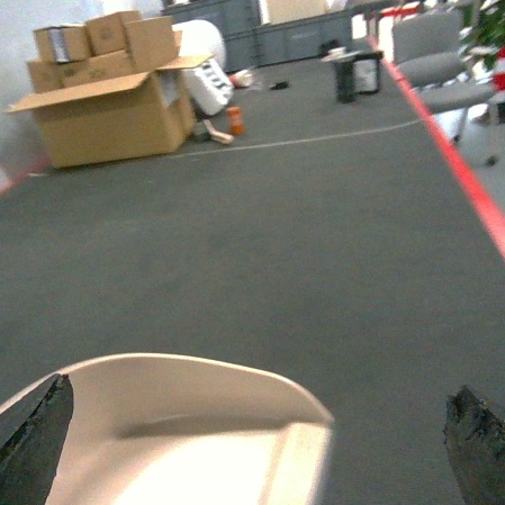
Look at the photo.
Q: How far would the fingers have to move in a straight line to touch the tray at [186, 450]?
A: Estimated at 7.1 in.
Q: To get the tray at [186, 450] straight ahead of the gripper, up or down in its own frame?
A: You'd move down.
